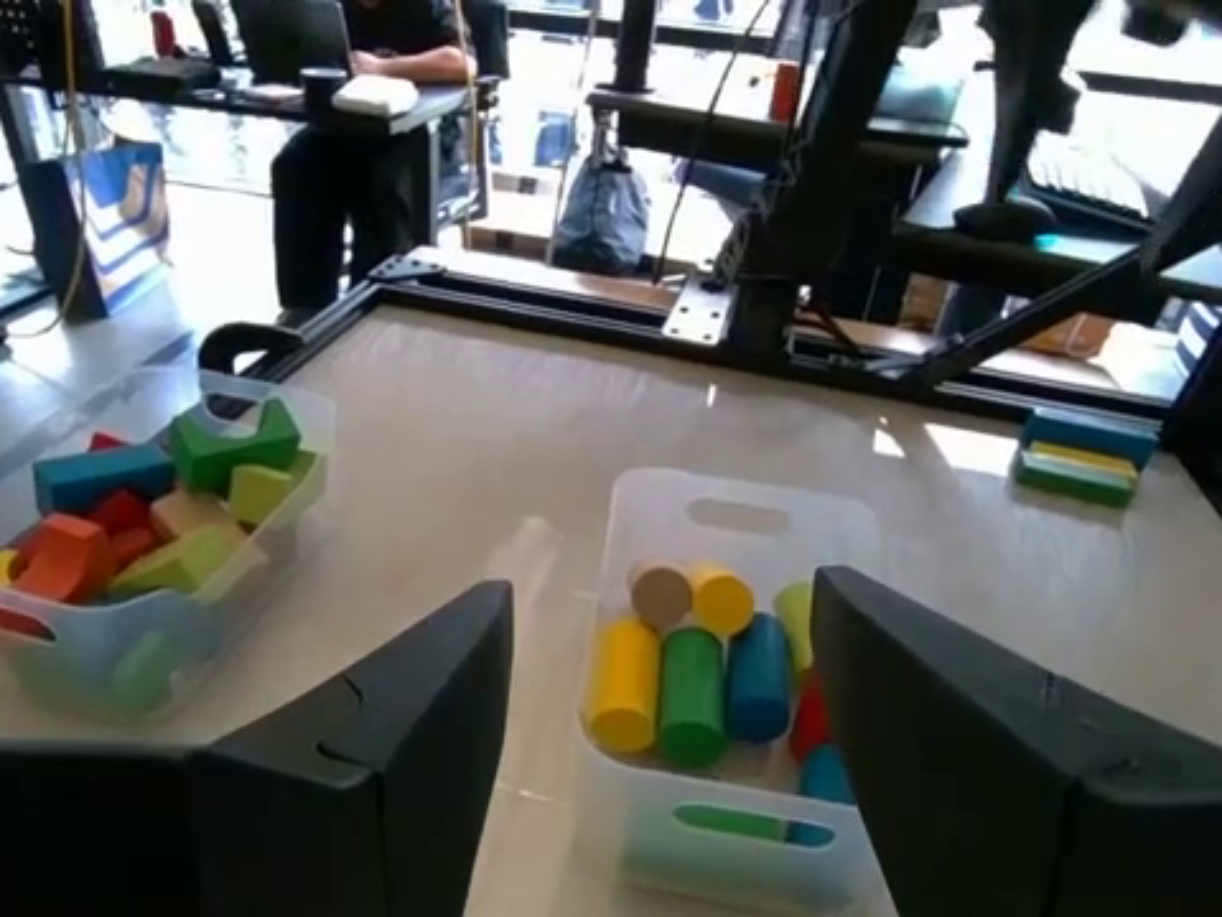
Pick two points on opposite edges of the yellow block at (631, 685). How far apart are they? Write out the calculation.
Actual size ≈ 3.2 cm
Opposite edges: (588, 682), (657, 687)
Apparent size = sqrt((657 - 588)^2 + (687 - 682)^2) = 69 px
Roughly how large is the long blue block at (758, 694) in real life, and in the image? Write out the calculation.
Actual size ≈ 6.3 cm
Opposite edges: (758, 615), (758, 742)
Apparent size = 742 - 615 = 127 px
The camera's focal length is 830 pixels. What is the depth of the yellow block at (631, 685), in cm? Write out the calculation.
Depth = focal length * actual size / apparent size = 830 * 3.2 / 69 = 38.5 cm
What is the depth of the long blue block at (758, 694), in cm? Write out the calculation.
Depth = focal length * actual size / apparent size = 830 * 6.3 / 127 = 41.2 cm
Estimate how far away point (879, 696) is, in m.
0.085
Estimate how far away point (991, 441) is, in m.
0.668
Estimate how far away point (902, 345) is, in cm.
77.6
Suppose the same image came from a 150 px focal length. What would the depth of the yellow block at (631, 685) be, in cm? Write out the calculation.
Depth = focal length * actual size / apparent size = 150 * 3.2 / 69 = 7.0 cm
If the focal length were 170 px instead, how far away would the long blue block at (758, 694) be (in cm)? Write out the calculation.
Depth = focal length * actual size / apparent size = 170 * 6.3 / 127 = 8.4 cm
